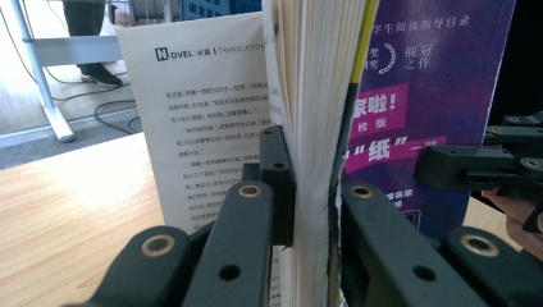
sensor-to-pixel 124,228 distance (cm): 29.3
nearest pick (pixel 126,97, pixel 22,179): pixel 22,179
lens-to-pixel 73,125 distance (cm): 145.4
pixel 122,73 distance to camera (cm): 199.6
pixel 486,155 distance to camera (cm): 14.2
pixel 310,225 z distance from camera (cm): 7.6
